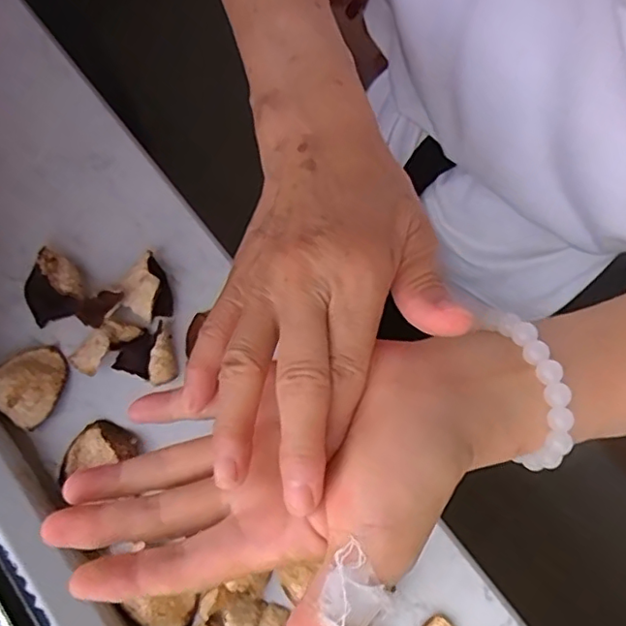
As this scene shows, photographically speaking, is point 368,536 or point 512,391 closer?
point 368,536

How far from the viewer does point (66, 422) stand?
1.060ft

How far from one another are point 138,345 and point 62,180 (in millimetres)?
123

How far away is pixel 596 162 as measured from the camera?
0.909 feet

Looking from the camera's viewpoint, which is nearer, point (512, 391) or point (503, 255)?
point (512, 391)

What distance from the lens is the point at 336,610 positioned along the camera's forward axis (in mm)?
180

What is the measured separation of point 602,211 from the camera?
0.958ft

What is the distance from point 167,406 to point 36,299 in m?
0.145

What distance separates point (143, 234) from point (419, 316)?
21.3 centimetres

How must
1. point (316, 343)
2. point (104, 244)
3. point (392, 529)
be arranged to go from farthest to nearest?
point (104, 244), point (316, 343), point (392, 529)

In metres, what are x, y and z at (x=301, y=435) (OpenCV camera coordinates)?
(-0.004, 0.044, 0.206)

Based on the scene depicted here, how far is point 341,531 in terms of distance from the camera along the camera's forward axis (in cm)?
19.8

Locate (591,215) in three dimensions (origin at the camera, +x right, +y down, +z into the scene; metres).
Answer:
(0.144, -0.050, 0.299)

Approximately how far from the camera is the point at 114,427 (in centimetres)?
32.5

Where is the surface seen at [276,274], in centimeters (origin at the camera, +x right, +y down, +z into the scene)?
(-1.4, -1.5, 22.4)

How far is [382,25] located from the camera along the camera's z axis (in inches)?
15.03

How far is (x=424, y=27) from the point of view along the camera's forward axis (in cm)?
30.7

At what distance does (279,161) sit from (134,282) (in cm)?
13.1

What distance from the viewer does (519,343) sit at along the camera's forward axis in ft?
0.784

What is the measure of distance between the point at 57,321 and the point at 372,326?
0.681 feet

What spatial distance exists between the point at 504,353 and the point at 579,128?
0.117 meters

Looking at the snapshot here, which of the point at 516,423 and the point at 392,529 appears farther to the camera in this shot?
the point at 516,423

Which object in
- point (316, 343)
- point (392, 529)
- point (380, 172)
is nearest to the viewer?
point (392, 529)
